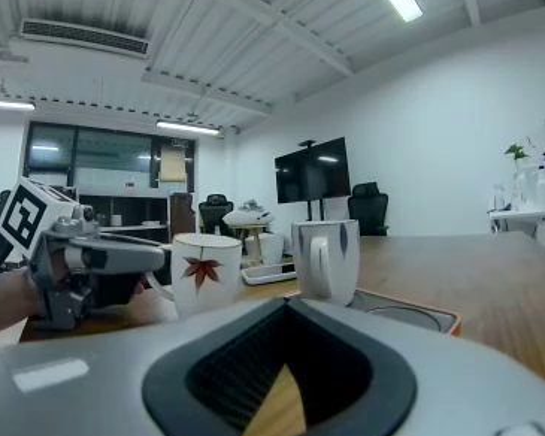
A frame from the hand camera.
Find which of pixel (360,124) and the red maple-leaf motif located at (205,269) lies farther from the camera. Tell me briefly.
pixel (360,124)
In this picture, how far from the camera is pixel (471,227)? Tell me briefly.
It's roughly 180 cm from the lens.
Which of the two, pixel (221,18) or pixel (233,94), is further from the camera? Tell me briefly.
Pixel (233,94) is farther.
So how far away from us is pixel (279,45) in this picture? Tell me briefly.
Around 241 cm.
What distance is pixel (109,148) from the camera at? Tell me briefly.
Roughly 383 cm from the viewpoint.
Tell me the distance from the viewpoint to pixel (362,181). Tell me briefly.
That's 273 cm.
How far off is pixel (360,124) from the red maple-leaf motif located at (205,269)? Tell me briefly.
Around 302 cm.
